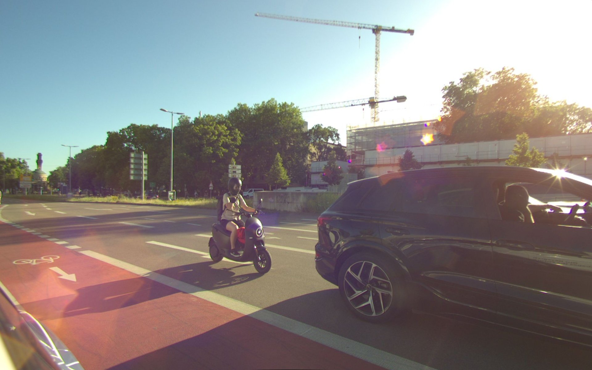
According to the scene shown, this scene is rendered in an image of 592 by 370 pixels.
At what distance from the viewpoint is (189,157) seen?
222 feet

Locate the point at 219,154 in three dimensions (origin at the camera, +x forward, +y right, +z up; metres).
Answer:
(61.02, -14.21, 5.63)

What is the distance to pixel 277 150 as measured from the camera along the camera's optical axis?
78.7 m

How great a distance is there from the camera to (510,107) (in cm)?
4980

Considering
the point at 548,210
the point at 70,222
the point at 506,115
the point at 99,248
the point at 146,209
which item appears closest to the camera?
the point at 548,210

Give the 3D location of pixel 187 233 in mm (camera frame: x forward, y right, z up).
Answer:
(10329, -3481, -1617)

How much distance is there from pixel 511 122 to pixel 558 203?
5562 centimetres

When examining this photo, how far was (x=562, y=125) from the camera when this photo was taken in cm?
5349

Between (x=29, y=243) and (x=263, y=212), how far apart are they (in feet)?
25.1

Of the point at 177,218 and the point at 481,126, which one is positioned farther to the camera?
the point at 481,126

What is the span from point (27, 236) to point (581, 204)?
45.8 ft

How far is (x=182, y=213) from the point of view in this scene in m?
18.5

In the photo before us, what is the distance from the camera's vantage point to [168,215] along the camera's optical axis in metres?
17.8

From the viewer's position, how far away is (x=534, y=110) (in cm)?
4548

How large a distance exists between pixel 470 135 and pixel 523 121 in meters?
9.34

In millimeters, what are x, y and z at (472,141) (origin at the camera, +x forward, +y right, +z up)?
(43895, 25901, 5869)

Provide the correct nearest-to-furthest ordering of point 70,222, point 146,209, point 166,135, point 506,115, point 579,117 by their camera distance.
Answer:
point 70,222 < point 146,209 < point 506,115 < point 579,117 < point 166,135

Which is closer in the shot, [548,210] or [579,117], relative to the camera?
[548,210]

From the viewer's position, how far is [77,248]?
7.89 metres

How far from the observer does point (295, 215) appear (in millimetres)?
16271

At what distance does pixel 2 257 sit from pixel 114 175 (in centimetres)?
7976

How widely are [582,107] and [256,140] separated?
64306mm

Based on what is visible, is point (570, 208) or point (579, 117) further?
point (579, 117)
